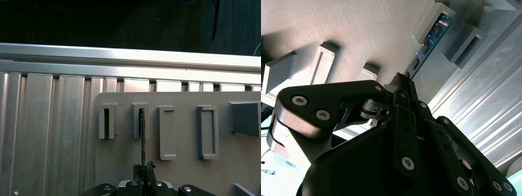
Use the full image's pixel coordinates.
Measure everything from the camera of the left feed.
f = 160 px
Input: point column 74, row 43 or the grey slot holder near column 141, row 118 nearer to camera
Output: grey slot holder near column 141, row 118
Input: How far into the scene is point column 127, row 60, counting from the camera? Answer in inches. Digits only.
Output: 8
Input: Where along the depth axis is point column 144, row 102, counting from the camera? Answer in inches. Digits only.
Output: 7
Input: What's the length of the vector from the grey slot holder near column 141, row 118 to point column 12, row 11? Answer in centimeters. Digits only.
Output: 128
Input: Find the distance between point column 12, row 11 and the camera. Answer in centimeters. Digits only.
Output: 102
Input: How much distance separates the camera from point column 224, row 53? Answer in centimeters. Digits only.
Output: 101
